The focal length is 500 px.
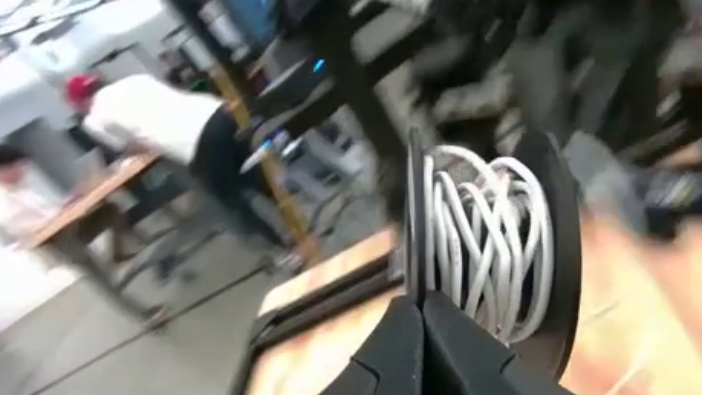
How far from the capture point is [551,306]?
130 mm

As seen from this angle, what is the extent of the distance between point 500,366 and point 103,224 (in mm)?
3707

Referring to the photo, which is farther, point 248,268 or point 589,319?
point 248,268

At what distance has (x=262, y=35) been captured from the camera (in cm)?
94.5

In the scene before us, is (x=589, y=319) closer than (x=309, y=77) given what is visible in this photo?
Yes

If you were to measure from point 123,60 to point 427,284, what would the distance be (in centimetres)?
545.2

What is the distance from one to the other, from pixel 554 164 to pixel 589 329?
1.302ft

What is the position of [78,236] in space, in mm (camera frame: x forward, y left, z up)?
(3283, 1761, -257)

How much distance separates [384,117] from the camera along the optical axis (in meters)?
0.59

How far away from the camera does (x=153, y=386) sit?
2834mm

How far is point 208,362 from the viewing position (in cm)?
265.9

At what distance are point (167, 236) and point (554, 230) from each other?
366.0 centimetres

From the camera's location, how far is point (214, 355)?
2672mm

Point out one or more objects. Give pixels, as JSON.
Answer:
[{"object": "thin white cord", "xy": [488, 241]}]

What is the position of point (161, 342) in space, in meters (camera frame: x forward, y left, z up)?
(3.279, 1.250, -0.958)

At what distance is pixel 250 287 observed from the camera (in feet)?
10.22

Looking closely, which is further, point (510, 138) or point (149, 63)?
point (149, 63)

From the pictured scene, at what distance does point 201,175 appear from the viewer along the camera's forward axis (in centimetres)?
245.2
